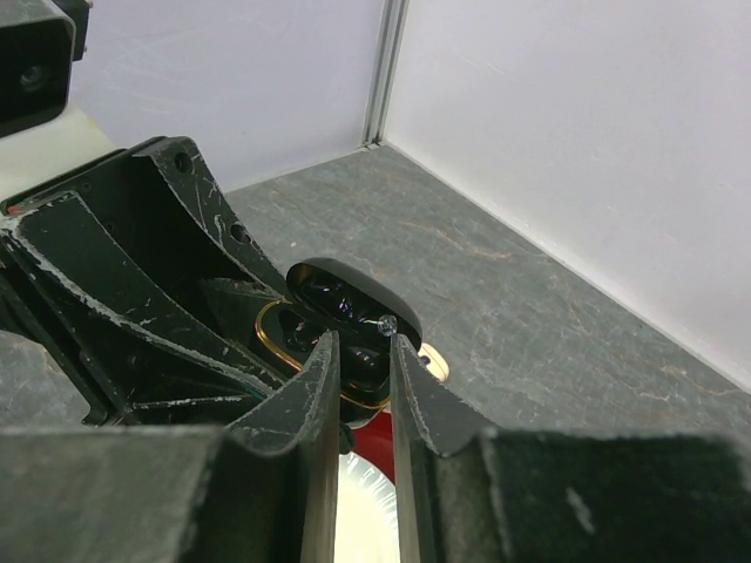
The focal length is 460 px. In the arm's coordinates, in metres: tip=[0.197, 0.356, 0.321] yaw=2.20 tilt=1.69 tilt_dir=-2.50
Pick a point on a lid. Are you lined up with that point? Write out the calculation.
Lid: at (335, 290)
Spot straight below the gripper: below the image
Offset right in the image ≈ -0.012 m
Offset up in the image ≈ 0.020 m
Image right, in the arm's axes = (cos(yaw), sin(yaw)) = (cos(2.20), sin(2.20)) = (-0.589, 0.808)
Image up, in the arm's axes = (-sin(yaw), cos(yaw)) = (-0.808, -0.589)
Move = offset right × image right + offset up × image up = -0.012 × (-0.589, 0.808) + 0.020 × (-0.808, -0.589) = (-0.009, -0.021) m
Goal = tip + move = (0.197, 0.356) + (-0.009, -0.021) = (0.188, 0.335) m
Distance to move = √((-0.009)² + (-0.021)²) = 0.023 m
Lined up (within 0.02 m)? 0.023 ≥ 0.02, so no
